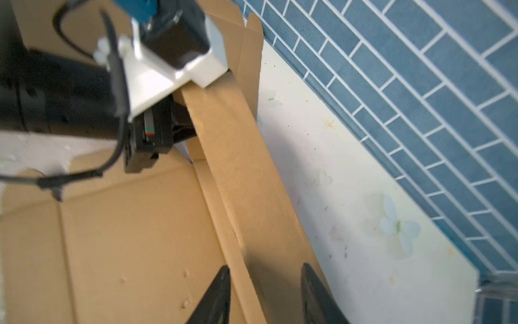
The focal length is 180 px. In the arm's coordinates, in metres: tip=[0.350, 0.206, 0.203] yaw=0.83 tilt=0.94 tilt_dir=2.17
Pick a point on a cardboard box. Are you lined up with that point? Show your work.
Cardboard box: at (119, 254)
Going straight down, the gripper lands at: (250, 272)
Gap right in the picture ≈ -0.127 m
Gap up in the picture ≈ 0.014 m
Picture right, in the arm's axes = (cos(yaw), sin(yaw)) = (cos(0.83), sin(0.83)) = (0.675, 0.738)
Picture up, in the arm's axes = (-sin(yaw), cos(yaw)) = (-0.738, 0.675)
Move = gap right * picture right + gap up * picture up = -0.127 * (0.675, 0.738) + 0.014 * (-0.738, 0.675) = (-0.096, -0.084) m
New position = tip + move = (0.350, 0.206) + (-0.096, -0.084) = (0.254, 0.122) m
Length of the move = sqrt((-0.096)^2 + (-0.084)^2) = 0.128 m
Lined up (within 0.02 m)? 0.128 >= 0.02, so no
